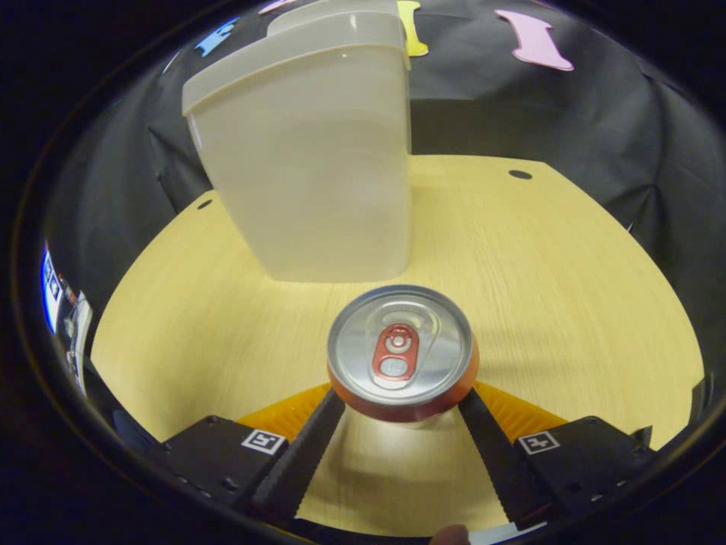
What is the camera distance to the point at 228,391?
0.603 feet

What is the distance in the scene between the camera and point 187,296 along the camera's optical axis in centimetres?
31.0

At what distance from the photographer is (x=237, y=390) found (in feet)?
0.60

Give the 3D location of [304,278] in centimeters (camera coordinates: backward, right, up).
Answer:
(-27.3, -6.5, -0.7)

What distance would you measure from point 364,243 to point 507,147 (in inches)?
22.76

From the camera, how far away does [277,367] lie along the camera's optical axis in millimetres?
197

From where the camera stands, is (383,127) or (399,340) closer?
(399,340)

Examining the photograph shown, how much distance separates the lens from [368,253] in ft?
0.78

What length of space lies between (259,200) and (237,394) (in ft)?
0.66

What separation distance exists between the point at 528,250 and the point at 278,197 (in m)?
0.28

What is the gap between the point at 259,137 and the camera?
155 millimetres

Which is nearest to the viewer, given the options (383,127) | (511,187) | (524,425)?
(524,425)

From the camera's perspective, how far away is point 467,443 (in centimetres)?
11.8

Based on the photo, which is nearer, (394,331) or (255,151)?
(394,331)

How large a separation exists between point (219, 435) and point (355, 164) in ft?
0.66

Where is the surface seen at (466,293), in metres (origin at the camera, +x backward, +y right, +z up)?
(-0.219, 0.097, -0.021)

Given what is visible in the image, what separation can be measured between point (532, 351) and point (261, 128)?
0.968ft

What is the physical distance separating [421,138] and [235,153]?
0.54 metres

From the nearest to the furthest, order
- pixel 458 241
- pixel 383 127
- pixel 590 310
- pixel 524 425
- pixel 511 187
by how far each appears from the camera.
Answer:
pixel 524 425 → pixel 383 127 → pixel 590 310 → pixel 458 241 → pixel 511 187

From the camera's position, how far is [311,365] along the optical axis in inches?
7.64

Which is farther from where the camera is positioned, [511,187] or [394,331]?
[511,187]

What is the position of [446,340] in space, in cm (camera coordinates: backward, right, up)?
(-9.8, 3.5, -3.2)

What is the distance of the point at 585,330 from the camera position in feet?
0.51
